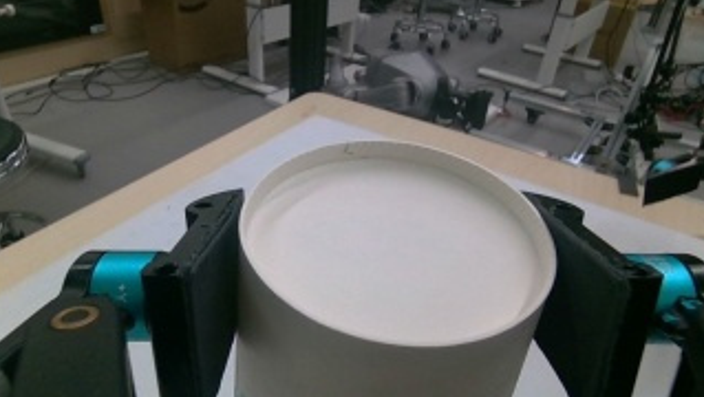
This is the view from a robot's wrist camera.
The depth of the spot at x=517, y=184 is 1.8 ft.
The segment joining the spot at x=524, y=142 and the spot at x=517, y=184 has a length of 5.5 ft.
From where the picture was taken, the spot at x=457, y=29 is about 11.7 ft away.
The range from the camera to the spot at x=645, y=140 is 5.4 ft.
Measured from the camera, the spot at x=433, y=117 sits behind the spot at x=585, y=173 by 4.8 ft.
A straight line from the spot at x=398, y=106 to the spot at x=645, y=140 would be 2.9 ft long.
